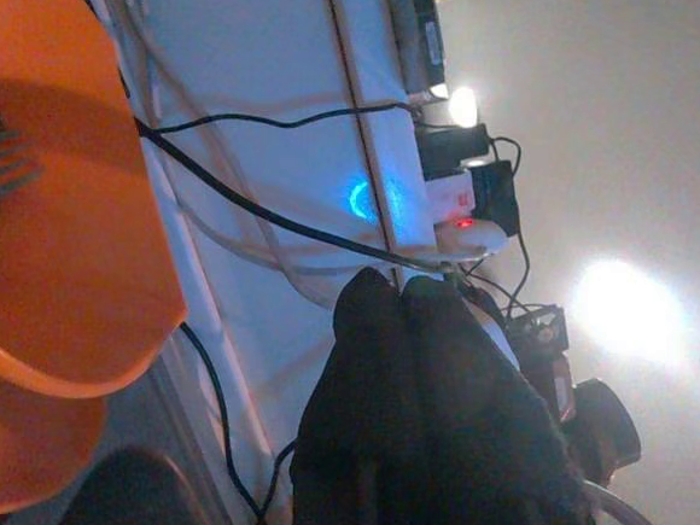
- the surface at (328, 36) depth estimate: 14.5 in
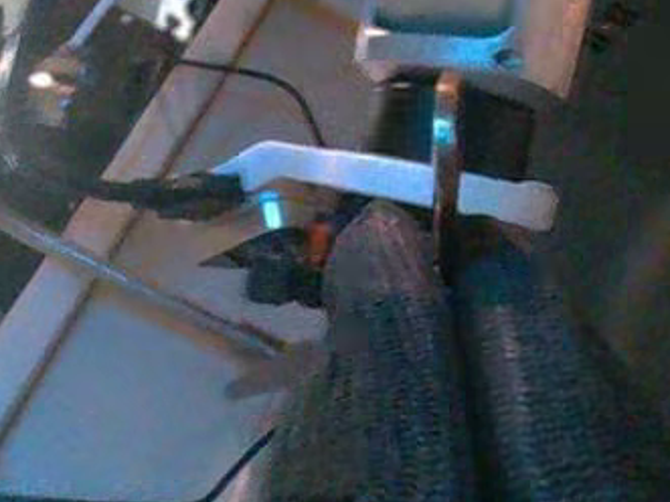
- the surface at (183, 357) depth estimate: 24.7 in
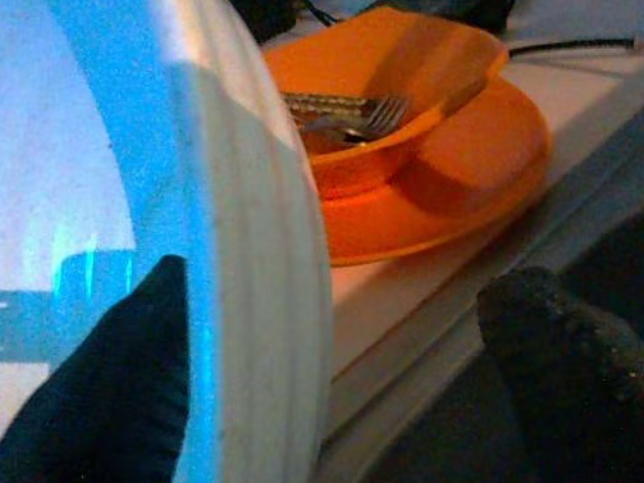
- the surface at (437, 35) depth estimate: 12.9 in
